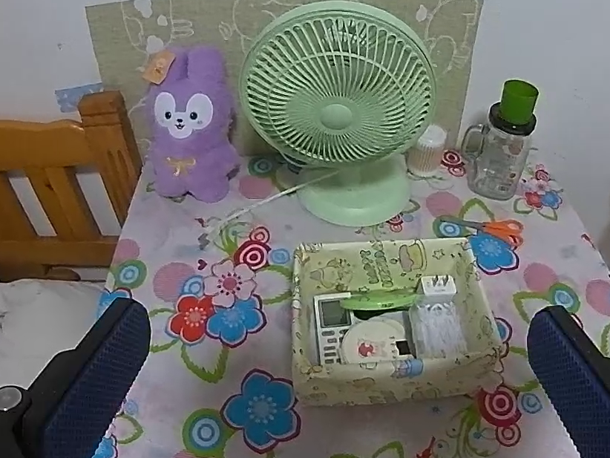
What is the longest measurement of the purple plush rabbit at pixel column 191, row 153?
Answer:
My estimate is 22.5 centimeters.
Checking: how far is the pale green patterned box at pixel column 323, row 267 from my camera right now?
Answer:
I'd say 51.0 centimeters.
Does a 10 centimeters opening suffice to grasp the green desk fan at pixel column 336, row 83 across its width? (Y/N)
Answer:
N
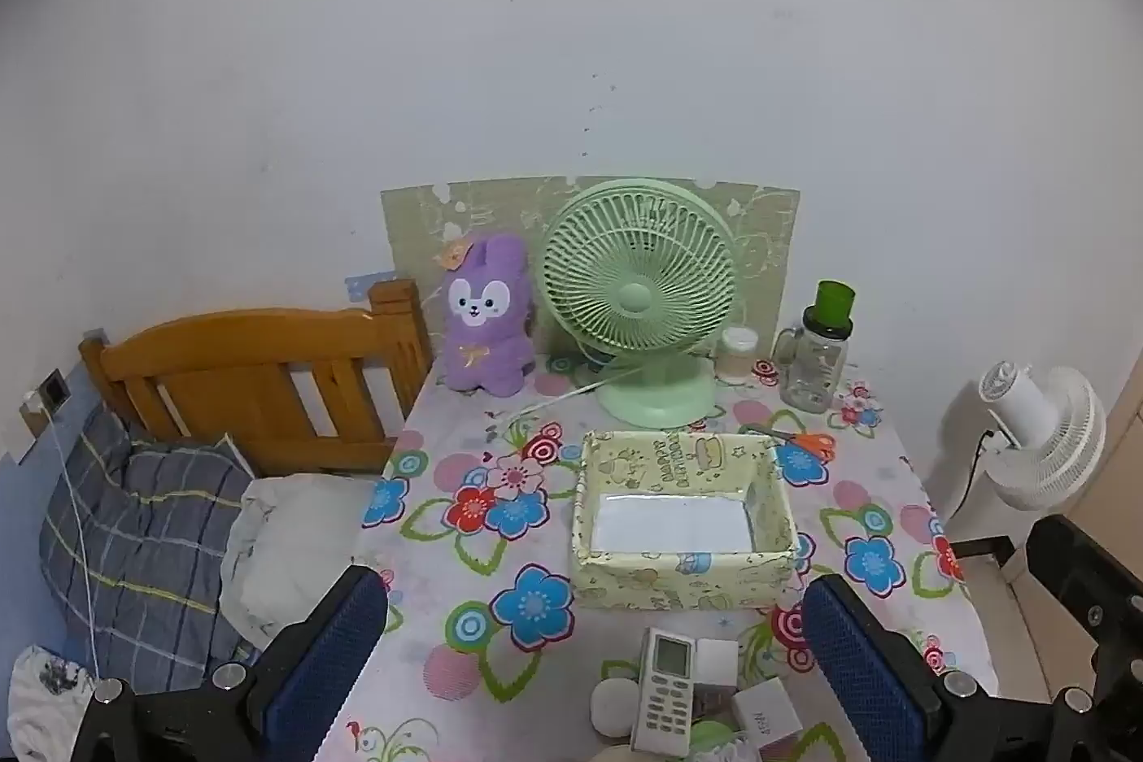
Checking: how far is the green desk fan at pixel column 636, row 271 from my camera right now?
Answer:
I'd say 47.5 centimeters.
